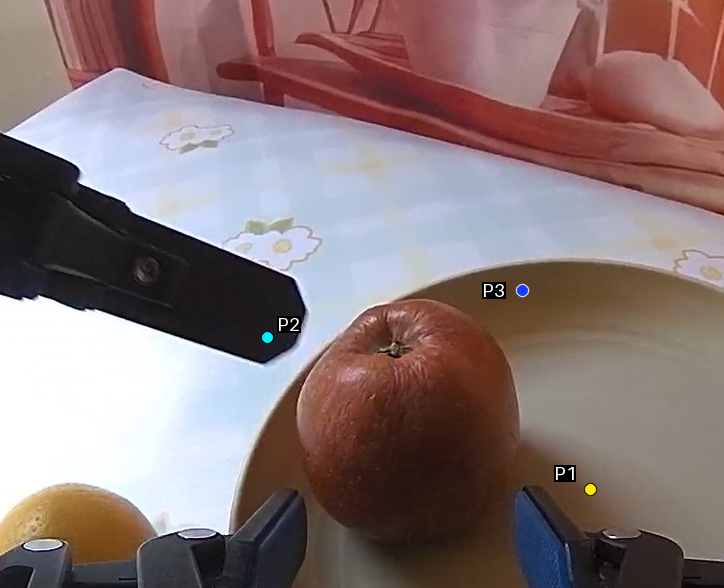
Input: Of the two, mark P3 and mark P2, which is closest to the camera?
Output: mark P2
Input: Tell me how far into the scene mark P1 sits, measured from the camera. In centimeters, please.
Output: 20.1
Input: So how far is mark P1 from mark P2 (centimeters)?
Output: 11.8
